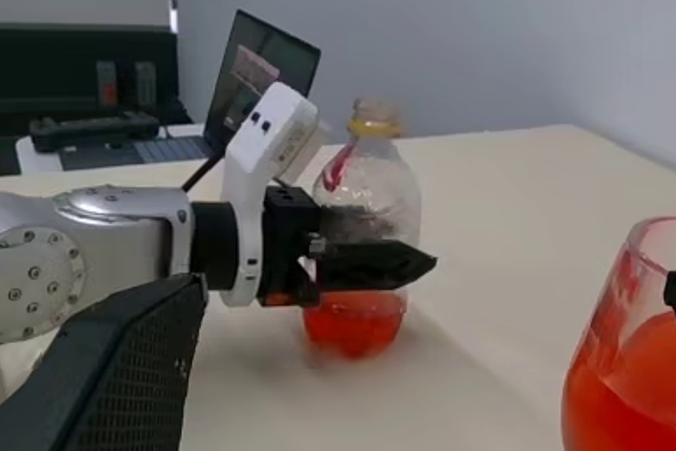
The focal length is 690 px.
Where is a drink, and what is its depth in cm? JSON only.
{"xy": [355, 326], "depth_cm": 38.8}
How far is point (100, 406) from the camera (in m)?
0.066
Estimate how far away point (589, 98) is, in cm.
85.2
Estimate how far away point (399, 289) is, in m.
0.393
